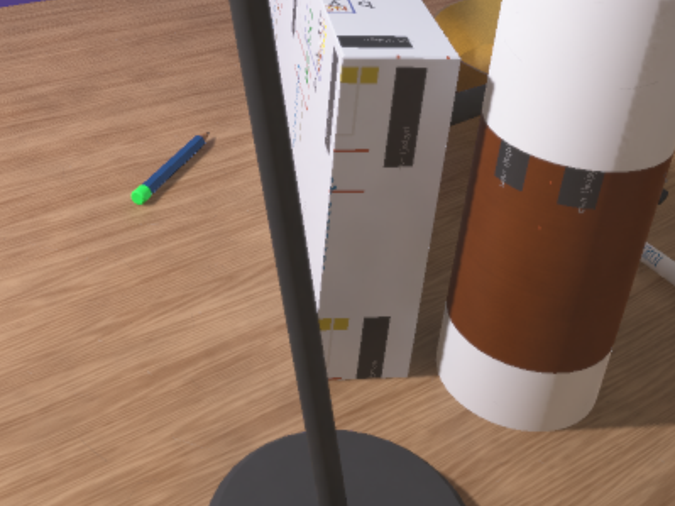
Operator: What is the true 3D distance from pixel x=308, y=127 to the pencil seen at x=168, y=170? Roughly is fine.
Robot: 0.18 m.
Operator: Which sits in front relative to the camera, the pencil seen at x=168, y=170 or pixel x=308, y=127?
Robot: Pixel x=308, y=127.
Operator: Say the depth of the bottle seen at x=582, y=109. Roughly is fine.
Robot: 0.37 m.
Operator: Depth check: which is nearer the camera, pixel x=388, y=313 or pixel x=560, y=210?
Robot: Pixel x=560, y=210.
Operator: How far is pixel x=606, y=29 from me, looking through this camera? Roughly is fine.
Robot: 0.35 m.
Operator: From the camera, how far is pixel x=422, y=190? Roughly is fine.
Robot: 0.43 m.
